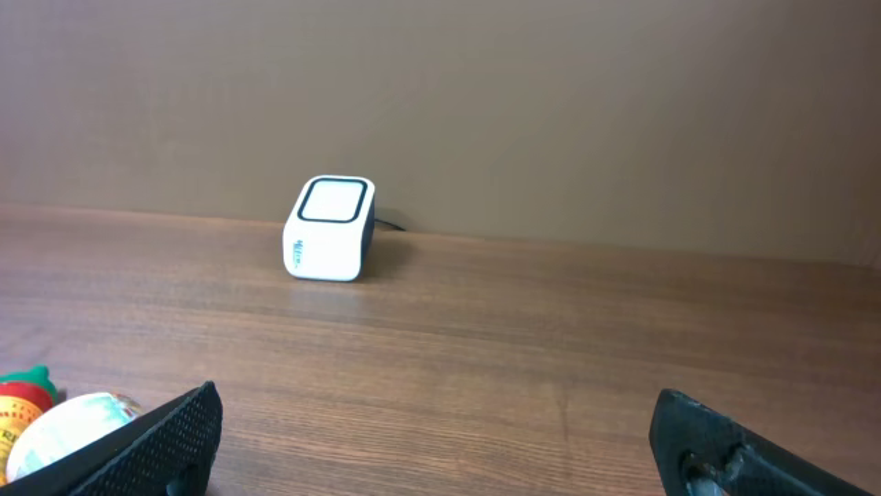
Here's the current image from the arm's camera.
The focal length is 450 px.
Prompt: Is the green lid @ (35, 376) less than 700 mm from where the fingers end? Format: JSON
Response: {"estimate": true}

